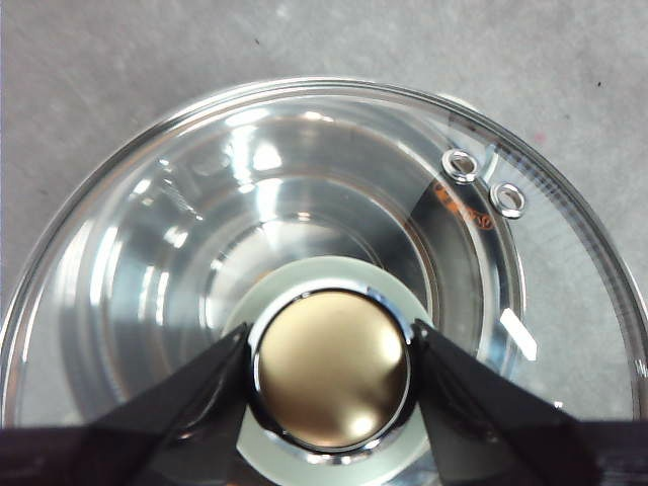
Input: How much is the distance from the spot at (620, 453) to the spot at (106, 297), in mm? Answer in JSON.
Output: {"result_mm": 179}
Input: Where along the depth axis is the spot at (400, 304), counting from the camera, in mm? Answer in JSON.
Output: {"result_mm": 151}
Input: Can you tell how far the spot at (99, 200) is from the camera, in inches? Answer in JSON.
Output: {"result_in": 7.0}
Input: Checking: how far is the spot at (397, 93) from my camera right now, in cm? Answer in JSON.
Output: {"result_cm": 20.0}
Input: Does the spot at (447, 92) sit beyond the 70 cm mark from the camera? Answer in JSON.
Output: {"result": false}
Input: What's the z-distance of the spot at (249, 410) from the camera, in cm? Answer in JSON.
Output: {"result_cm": 14.2}
